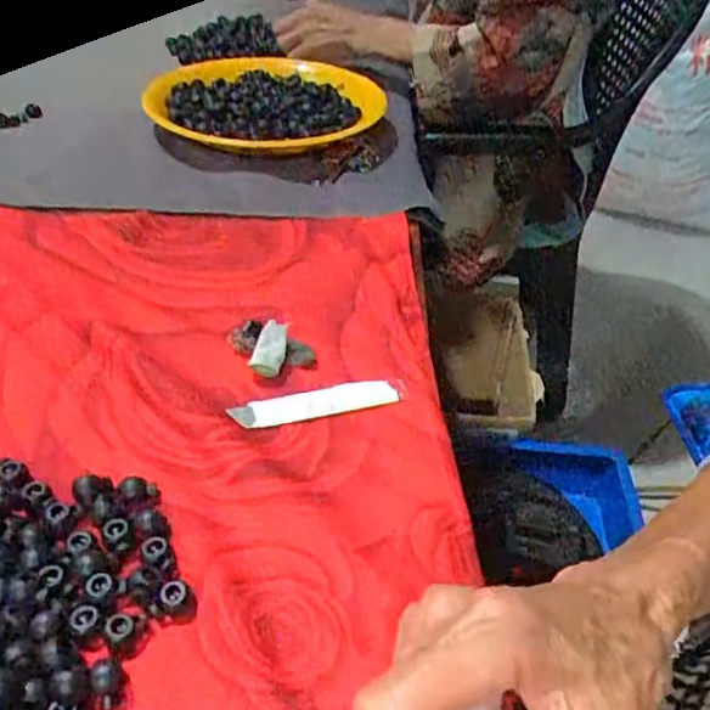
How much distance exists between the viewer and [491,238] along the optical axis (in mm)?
893

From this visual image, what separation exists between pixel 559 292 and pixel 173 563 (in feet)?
2.54

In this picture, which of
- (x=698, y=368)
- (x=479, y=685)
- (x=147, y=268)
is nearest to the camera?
(x=479, y=685)

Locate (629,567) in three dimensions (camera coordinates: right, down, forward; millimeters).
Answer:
(105, 81, 267)

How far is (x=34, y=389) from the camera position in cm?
42.3

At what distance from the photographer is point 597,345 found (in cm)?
165.7

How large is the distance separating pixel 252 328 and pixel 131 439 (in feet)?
0.33

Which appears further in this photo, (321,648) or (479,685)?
(321,648)

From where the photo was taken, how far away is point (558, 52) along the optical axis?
0.70 m

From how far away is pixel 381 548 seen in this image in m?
0.35

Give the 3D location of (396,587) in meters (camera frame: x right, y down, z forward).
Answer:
(0.020, 0.113, 0.338)

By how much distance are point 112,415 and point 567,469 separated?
0.50 metres

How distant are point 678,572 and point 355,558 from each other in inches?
5.81

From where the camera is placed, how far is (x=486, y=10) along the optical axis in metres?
0.63

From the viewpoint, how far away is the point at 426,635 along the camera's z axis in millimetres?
217

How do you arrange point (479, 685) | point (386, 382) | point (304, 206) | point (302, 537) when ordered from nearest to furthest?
1. point (479, 685)
2. point (302, 537)
3. point (386, 382)
4. point (304, 206)

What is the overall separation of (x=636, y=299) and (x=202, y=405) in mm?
1413

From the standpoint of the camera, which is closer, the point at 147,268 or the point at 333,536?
the point at 333,536

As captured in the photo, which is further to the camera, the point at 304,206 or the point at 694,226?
the point at 694,226

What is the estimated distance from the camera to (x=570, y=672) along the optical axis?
0.20 m

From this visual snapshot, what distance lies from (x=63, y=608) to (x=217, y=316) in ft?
0.74

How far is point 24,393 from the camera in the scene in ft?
1.38

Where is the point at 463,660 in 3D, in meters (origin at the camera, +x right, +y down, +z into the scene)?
(0.031, 0.086, 0.196)
